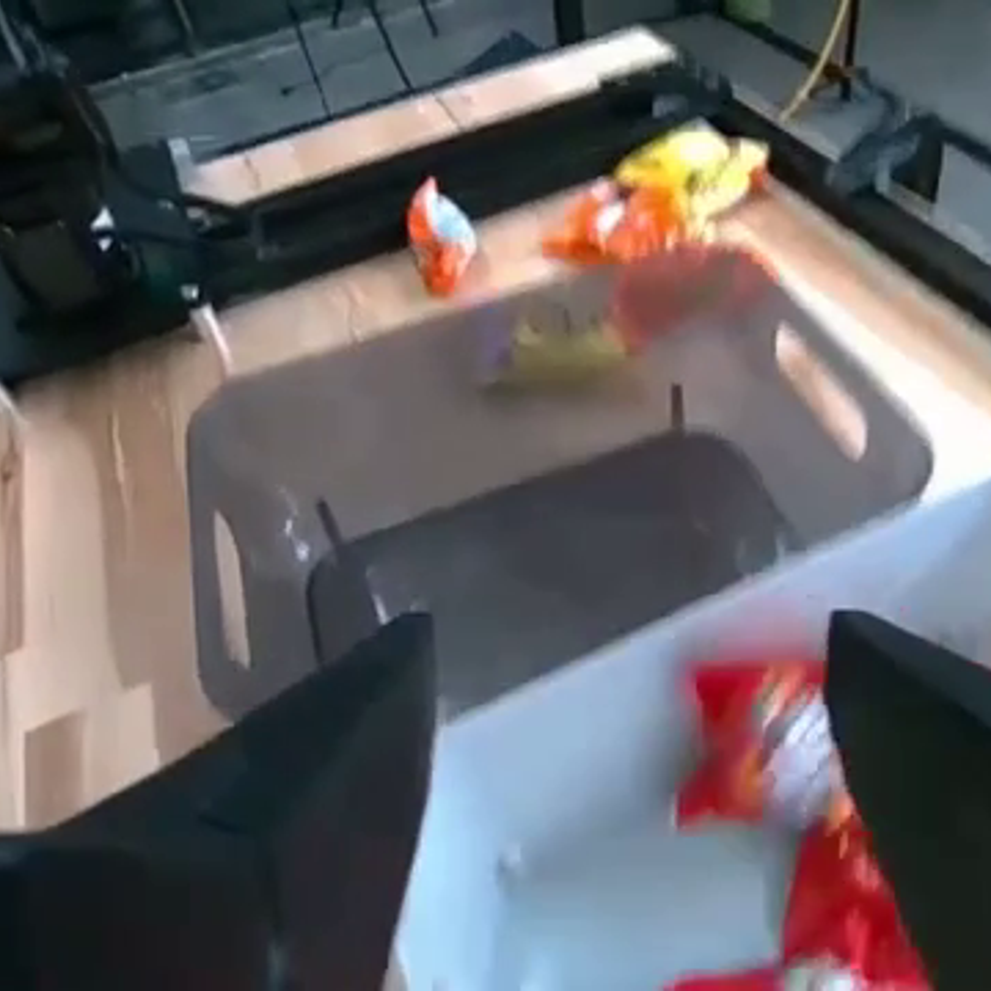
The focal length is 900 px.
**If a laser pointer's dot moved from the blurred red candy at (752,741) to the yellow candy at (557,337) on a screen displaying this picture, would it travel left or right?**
left

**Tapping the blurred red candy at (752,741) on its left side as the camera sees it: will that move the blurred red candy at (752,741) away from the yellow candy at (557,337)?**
yes

